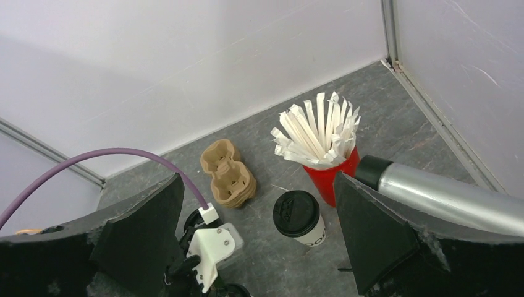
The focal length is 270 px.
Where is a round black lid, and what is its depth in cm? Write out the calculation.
Position in the image: (295, 208)
Opposite edges: (273, 213), (319, 213)
Size in the image = 319 − 273 = 46 px
Real size ≈ 8.6 cm
Depth = focal length × real size ÷ size in the image = 270 × 8.6 ÷ 46 = 50.5 cm
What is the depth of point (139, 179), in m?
0.979
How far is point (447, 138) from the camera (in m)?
0.563
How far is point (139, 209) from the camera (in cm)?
9.6
